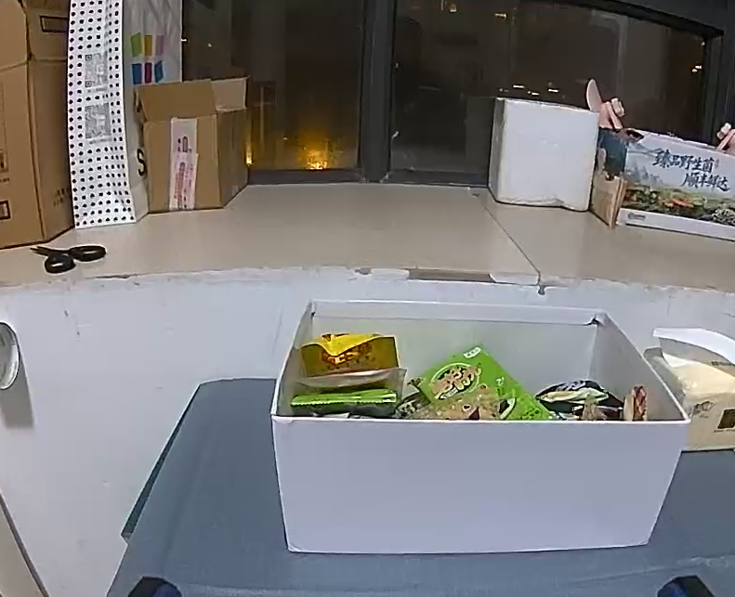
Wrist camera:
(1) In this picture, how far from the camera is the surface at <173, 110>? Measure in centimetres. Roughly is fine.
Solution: 84
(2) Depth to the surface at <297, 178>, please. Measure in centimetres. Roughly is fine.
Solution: 111
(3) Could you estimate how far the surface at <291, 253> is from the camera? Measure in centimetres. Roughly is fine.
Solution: 65
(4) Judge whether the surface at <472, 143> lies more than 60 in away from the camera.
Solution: no
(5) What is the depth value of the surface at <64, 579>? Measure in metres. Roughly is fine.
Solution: 0.78
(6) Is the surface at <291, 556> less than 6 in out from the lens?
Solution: no
